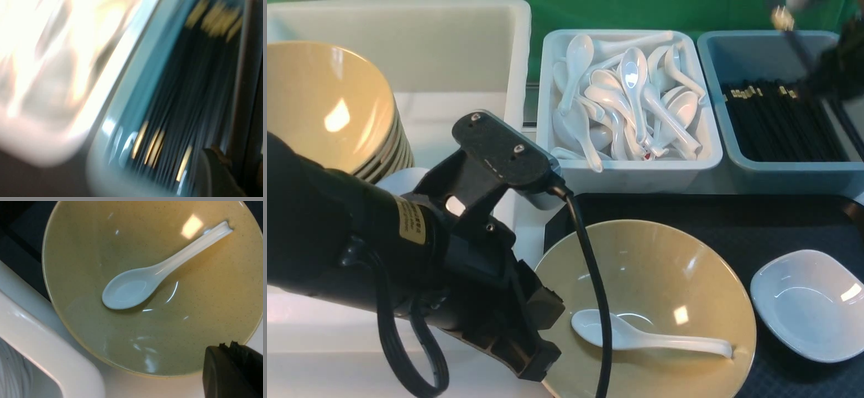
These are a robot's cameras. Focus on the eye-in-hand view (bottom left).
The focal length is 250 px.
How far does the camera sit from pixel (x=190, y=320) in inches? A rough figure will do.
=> 11
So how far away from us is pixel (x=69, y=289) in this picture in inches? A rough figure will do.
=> 9
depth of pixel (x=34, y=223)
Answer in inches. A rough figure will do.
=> 12
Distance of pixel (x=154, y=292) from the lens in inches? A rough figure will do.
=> 12
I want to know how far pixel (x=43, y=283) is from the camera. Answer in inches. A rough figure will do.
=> 11
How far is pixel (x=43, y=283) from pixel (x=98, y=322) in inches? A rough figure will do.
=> 3
